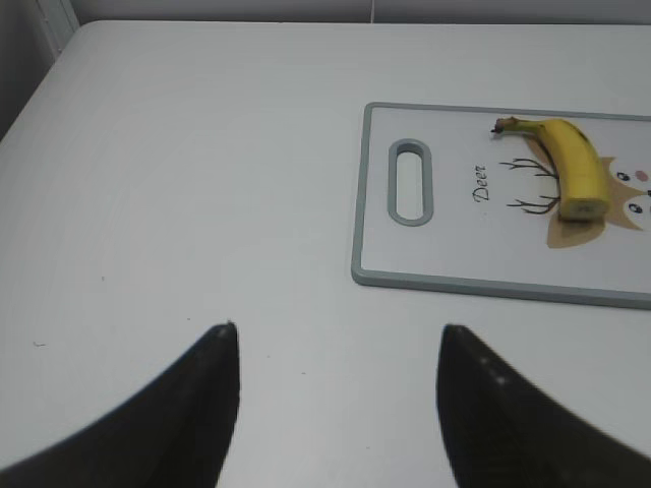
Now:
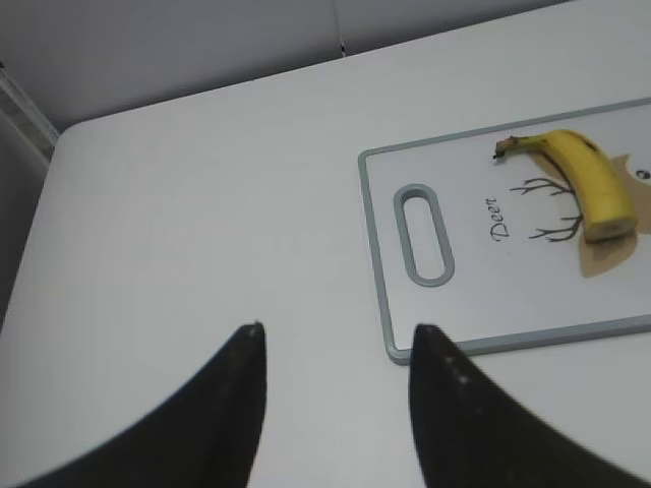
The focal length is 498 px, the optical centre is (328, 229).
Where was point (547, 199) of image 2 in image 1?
[531, 178]
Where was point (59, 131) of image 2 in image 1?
[79, 23]
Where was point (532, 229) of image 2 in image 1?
[511, 198]
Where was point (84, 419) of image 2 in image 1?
[40, 269]
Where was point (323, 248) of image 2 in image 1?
[313, 175]
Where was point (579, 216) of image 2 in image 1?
[557, 197]
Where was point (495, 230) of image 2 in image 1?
[478, 192]
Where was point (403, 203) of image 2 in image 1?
[397, 154]
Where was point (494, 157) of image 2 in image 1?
[492, 131]
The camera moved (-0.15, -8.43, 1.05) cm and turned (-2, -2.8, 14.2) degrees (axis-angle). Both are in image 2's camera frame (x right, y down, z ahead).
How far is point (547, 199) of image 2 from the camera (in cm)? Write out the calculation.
Same point in image 1: (531, 178)
Lens distortion: small
Without the rotation = (531, 178) rotated by (2, 2.8, -14.2) degrees = (539, 107)
Parallax in y = 107 - 199 = -92 px
Pixels from centre = 107 - 229 = -122 px
Depth = (focal length * move down - pixels from centre * move ahead) / parallax = (498 * (-8.43) - (-122) * 1.05) / (-92) = (-4198.14 - (-128.1)) / (-92) = -4070.04 / (-92) = 44.2 cm
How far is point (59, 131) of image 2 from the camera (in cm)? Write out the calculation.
Same point in image 1: (79, 23)
Lens distortion: small
Without the rotation = (79, 23) rotated by (2, 2.8, -14.2) degrees = (62, 72)
Parallax in y = 72 - 131 = -59 px
Pixels from centre = 72 - 229 = -157 px
Depth = (focal length * move down - pixels from centre * move ahead) / parallax = (498 * (-8.43) - (-157) * 1.05) / (-59) = (-4198.14 - (-164.85)) / (-59) = -4033.29 / (-59) = 68.4 cm
